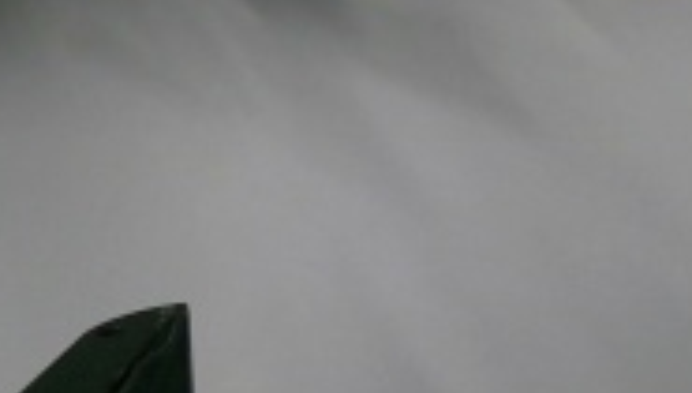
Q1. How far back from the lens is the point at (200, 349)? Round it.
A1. 0.22 m

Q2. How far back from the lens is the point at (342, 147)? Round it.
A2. 0.26 m

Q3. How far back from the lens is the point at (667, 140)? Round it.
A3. 0.25 m

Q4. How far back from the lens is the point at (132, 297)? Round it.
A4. 0.24 m

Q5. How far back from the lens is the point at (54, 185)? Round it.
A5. 0.27 m

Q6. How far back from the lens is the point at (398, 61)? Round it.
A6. 0.29 m

